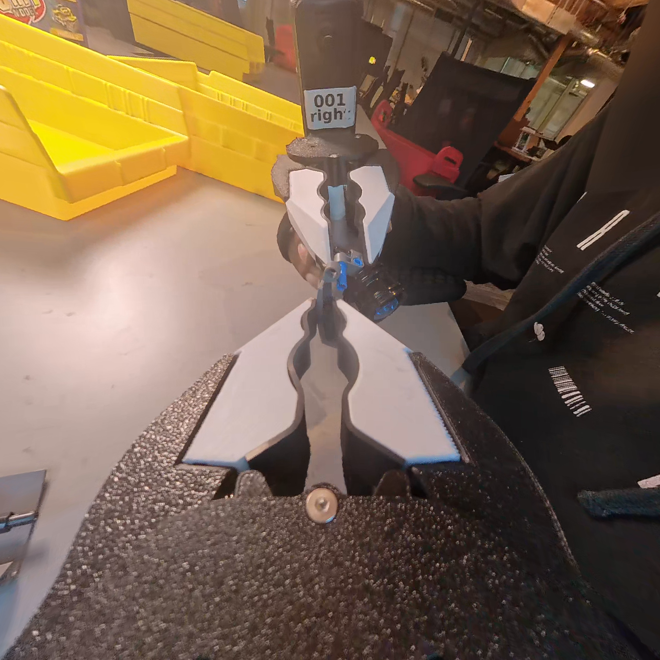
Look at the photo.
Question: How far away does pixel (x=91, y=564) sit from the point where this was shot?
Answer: As far as I can tell, pixel (x=91, y=564) is 0.047 metres from the camera.

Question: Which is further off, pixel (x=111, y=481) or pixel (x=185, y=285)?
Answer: Of pixel (x=111, y=481) and pixel (x=185, y=285), the one with the larger depth is pixel (x=185, y=285).

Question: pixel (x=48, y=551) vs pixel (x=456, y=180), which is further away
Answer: In this photo, of pixel (x=48, y=551) and pixel (x=456, y=180), the more distant one is pixel (x=456, y=180).

